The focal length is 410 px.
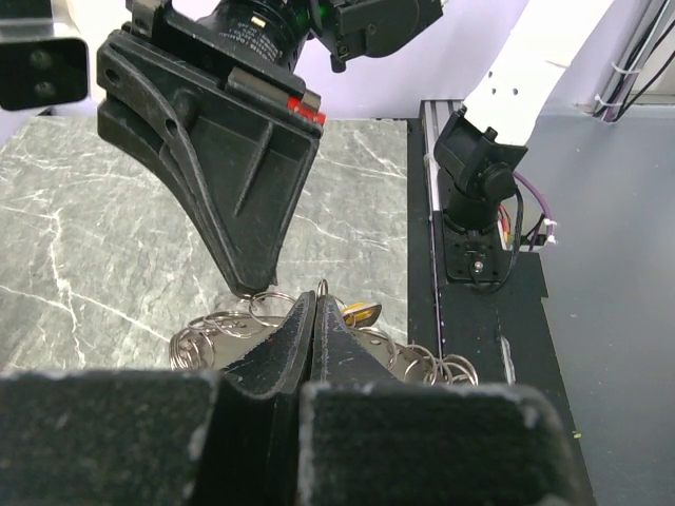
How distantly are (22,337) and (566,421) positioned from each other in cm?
58.6

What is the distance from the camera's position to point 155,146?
0.196m

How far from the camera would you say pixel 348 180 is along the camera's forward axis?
24.09 inches

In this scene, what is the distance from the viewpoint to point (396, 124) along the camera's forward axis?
69.3 cm

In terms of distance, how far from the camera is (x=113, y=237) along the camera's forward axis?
562 millimetres

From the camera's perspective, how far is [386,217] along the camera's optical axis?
22.04 inches

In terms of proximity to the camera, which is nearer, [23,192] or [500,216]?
[500,216]

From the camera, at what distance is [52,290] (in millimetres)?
511

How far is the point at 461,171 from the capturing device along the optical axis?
0.438 meters

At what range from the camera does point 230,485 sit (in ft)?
0.138

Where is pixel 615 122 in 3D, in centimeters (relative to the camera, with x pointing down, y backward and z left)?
(-21.5, -66.2, -45.3)

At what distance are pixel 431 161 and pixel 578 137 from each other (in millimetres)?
241

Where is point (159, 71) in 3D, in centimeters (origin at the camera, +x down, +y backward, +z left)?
(-8.0, -17.7, 7.6)

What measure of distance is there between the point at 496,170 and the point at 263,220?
31.8 centimetres

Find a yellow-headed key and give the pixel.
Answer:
(364, 313)

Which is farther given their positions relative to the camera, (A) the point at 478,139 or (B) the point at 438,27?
(B) the point at 438,27

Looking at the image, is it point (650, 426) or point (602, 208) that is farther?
point (602, 208)
